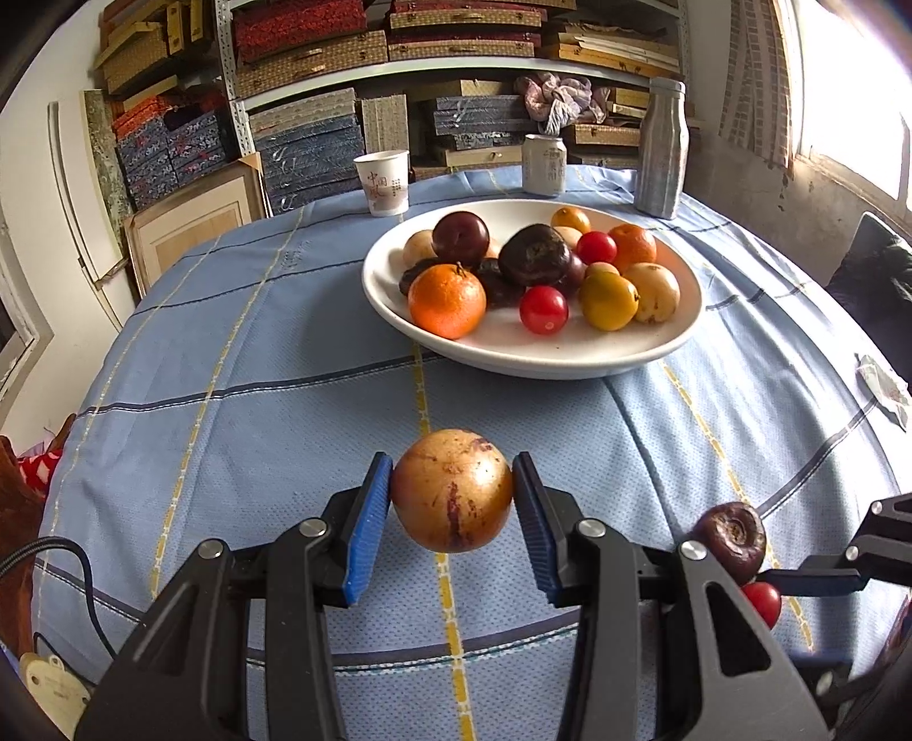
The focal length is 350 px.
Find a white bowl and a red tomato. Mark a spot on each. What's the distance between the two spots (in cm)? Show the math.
White bowl: at (505, 338), depth ≈ 21.4 cm
Red tomato: at (542, 307), depth ≈ 19.8 cm
Difference across the image ≈ 2.7 cm
Depth difference = 21.4 - 19.8 = 1.6 cm
Distance = sqrt(difference across the image^2 + depth difference^2) = sqrt(2.7^2 + 1.6^2) = 3.1 cm
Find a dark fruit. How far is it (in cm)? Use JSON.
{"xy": [536, 253], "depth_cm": 20.5}
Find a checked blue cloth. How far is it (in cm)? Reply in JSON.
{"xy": [248, 394], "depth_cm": 21.0}
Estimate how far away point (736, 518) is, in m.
0.106
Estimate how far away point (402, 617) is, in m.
0.116
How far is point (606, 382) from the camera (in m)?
0.194
